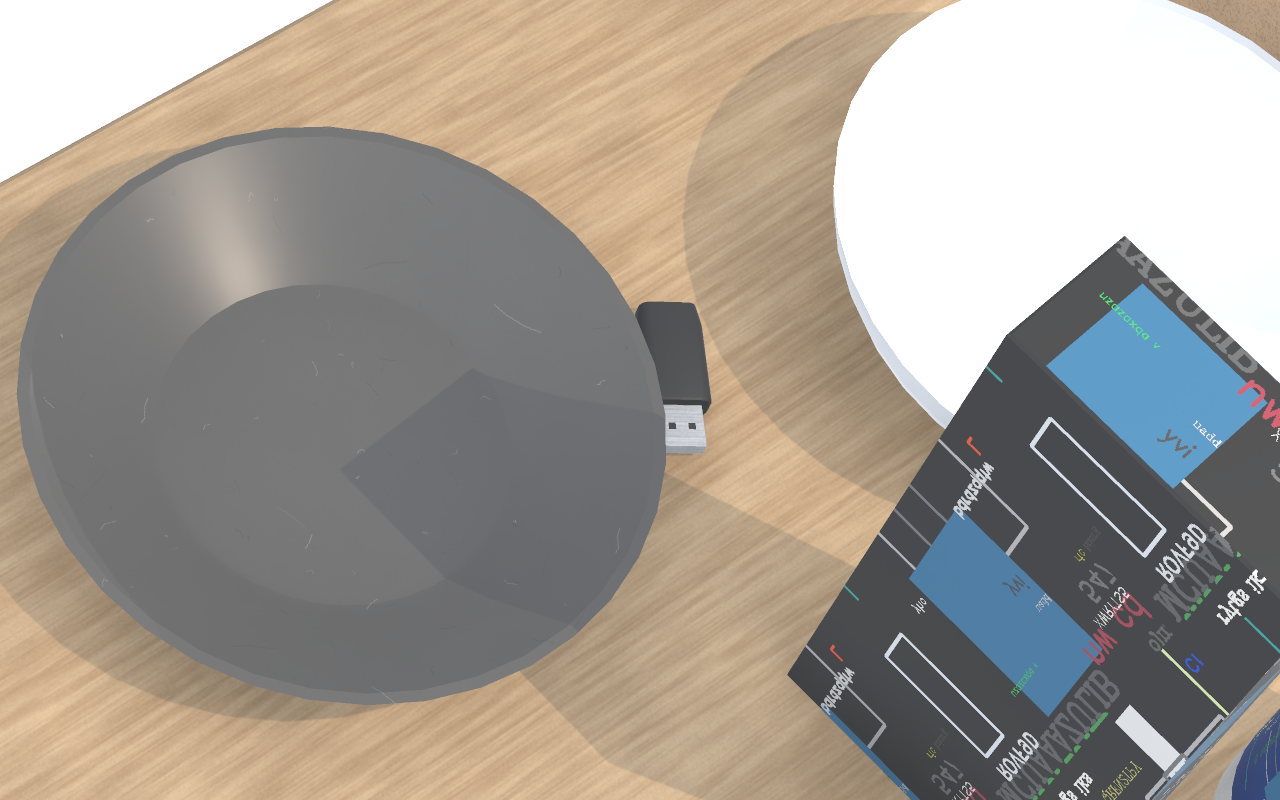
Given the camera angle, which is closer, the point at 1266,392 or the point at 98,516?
the point at 1266,392

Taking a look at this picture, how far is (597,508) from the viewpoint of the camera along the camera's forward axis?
95.4cm

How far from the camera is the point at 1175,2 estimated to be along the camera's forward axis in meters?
1.086

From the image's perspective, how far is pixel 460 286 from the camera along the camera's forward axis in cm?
98.4

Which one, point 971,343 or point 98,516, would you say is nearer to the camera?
point 98,516

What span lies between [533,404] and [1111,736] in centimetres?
18.5

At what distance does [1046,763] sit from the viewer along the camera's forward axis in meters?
0.899

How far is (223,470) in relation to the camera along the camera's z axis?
948 millimetres

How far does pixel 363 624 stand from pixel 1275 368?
263mm

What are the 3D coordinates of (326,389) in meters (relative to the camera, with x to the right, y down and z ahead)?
(-0.079, -0.003, 0.966)

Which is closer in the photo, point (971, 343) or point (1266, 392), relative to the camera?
point (1266, 392)

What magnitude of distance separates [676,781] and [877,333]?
0.124 meters

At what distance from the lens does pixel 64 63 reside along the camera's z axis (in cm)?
175.0

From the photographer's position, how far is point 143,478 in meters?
0.939

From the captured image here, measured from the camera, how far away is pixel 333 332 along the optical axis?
0.975 m

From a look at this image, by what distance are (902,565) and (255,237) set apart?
19.6cm

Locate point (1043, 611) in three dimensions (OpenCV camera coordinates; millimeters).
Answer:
(91, 48, 864)
